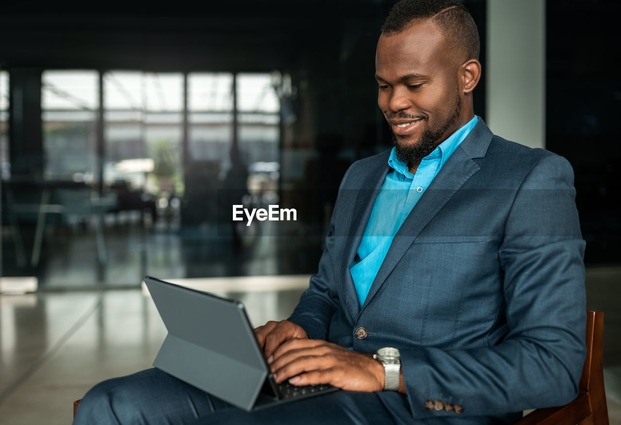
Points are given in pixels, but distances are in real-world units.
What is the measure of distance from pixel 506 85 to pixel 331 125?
1775 mm

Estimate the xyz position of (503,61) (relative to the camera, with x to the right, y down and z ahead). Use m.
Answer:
(1.57, -1.23, 4.30)

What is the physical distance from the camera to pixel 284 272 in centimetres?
547

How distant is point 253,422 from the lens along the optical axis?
0.89m

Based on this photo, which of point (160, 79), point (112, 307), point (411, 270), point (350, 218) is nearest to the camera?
point (411, 270)

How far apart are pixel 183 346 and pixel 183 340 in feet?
0.04

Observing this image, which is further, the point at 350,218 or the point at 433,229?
the point at 350,218

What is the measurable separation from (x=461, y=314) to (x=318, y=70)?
4.61 meters

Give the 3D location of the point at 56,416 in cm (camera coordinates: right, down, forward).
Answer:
(-112, 90, 233)

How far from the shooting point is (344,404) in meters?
0.95

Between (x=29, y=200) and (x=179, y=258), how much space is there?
59.7 inches

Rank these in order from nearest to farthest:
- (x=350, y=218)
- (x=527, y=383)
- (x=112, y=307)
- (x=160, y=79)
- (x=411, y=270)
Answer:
(x=527, y=383) < (x=411, y=270) < (x=350, y=218) < (x=112, y=307) < (x=160, y=79)

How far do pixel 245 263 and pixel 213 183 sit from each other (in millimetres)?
886

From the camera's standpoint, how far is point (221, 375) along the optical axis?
0.93m

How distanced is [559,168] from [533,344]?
13.9 inches

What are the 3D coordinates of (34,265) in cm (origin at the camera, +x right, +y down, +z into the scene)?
(-270, 52, 520)

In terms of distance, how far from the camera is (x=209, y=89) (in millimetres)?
5309

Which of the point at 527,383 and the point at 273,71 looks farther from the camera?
the point at 273,71

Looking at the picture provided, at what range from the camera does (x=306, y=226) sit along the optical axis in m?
4.41

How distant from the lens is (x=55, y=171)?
5.09m

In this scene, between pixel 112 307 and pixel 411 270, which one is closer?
pixel 411 270

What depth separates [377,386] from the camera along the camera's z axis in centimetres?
98

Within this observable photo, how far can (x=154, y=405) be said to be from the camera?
3.45ft
